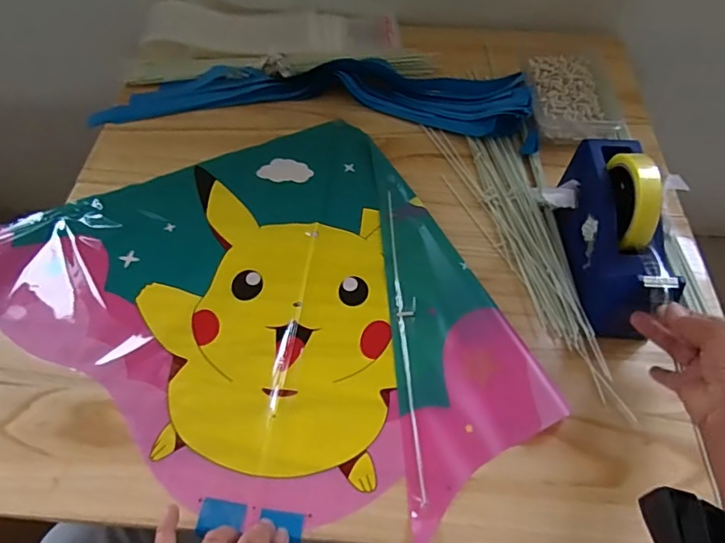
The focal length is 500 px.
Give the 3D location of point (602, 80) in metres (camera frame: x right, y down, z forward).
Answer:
(0.341, -0.271, 0.714)

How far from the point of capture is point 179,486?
45.1cm

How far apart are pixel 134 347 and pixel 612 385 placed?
19.33 inches

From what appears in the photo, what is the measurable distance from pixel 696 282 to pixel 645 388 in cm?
16.2

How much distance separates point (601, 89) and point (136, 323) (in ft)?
2.24

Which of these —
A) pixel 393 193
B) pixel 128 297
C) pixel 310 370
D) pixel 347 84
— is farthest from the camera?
pixel 347 84

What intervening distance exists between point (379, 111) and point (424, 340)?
0.36 m

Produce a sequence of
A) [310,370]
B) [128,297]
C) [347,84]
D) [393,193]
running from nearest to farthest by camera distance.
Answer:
[310,370], [128,297], [393,193], [347,84]

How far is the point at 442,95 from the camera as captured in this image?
0.71 meters

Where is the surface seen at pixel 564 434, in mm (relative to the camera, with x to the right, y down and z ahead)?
(190, 154, 474)

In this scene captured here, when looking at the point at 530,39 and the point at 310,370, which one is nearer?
the point at 310,370

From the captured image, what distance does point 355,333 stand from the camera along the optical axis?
0.53m

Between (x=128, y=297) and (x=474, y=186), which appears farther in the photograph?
(x=474, y=186)

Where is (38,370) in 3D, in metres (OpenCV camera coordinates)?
(-0.333, 0.102, 0.516)

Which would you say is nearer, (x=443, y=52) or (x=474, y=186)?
(x=474, y=186)

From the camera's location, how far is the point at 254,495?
0.44m

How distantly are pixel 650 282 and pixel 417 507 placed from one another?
0.29 metres

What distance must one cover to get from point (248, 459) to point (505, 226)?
385 mm

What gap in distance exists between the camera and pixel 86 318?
21.39 inches

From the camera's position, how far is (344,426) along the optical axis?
47.9cm

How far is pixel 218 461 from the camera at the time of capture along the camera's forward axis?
1.510 ft

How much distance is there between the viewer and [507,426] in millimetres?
471

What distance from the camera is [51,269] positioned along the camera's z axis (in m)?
0.57
